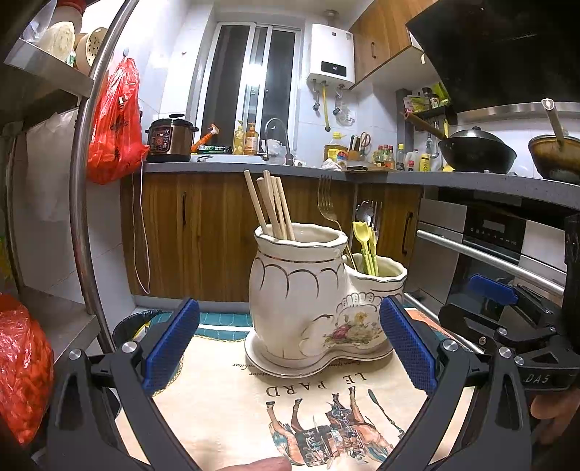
- Is the spot at pixel <427, 338> or is the spot at pixel <113, 140> the farther one from the camera?
= spot at pixel <113, 140>
- What's the depth to the spot at pixel <168, 143>? Answer in cm.
= 96.0
- Please tell me whether the spot at pixel <316, 200> or the spot at pixel <287, 116> is farther from the camera.
= spot at pixel <287, 116>
- Distance of the spot at pixel <427, 338> relative to the spot at pixel <210, 138>? Answer in cm.
= 177.5
- How far away does the spot at pixel <106, 292> sit from the point where this was shot? Answer in cm.
= 75.3
- I'm wondering how far the spot at pixel <106, 292> is from the spot at pixel <287, 116>. Answer in cm.
= 171.4
- how far is the spot at pixel <113, 140> from the spot at pixel <168, 143> in real life
Answer in cm.
= 37.6
- Depth to the spot at pixel <210, 138>, please. Answer in cm.
= 152.2
